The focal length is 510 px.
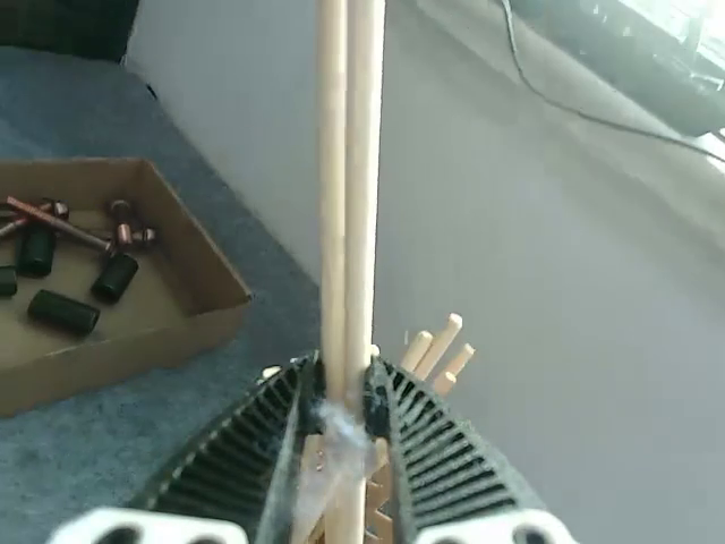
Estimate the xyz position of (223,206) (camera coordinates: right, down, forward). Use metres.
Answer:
(-0.144, -0.062, 0.482)

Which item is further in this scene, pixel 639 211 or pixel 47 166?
pixel 47 166

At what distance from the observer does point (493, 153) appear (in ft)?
1.136

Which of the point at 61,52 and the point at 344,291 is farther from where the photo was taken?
the point at 61,52

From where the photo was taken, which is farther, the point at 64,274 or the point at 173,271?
the point at 173,271

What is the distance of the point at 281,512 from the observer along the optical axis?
8.5cm

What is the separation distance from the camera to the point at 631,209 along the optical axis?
0.993 ft

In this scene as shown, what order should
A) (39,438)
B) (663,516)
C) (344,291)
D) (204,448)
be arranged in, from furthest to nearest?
(663,516), (39,438), (344,291), (204,448)

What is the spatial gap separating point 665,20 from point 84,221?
386 millimetres

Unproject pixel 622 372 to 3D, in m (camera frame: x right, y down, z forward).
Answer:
(0.157, 0.063, 0.326)

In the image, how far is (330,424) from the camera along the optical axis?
0.373ft

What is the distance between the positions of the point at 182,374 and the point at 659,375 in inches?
11.68

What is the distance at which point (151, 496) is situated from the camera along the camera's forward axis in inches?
3.05

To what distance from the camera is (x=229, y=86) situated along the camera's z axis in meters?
0.485

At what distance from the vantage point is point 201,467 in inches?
3.37

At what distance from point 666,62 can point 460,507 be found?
26.0 cm

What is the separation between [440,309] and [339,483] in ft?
0.940

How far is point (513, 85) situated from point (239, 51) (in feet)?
0.875

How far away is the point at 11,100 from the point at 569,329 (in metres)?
0.487

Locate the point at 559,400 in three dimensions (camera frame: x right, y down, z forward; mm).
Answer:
(127, 89, 355)

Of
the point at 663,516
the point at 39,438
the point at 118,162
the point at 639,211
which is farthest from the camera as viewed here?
the point at 118,162

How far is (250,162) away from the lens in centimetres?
48.8

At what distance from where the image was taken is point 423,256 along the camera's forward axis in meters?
0.397
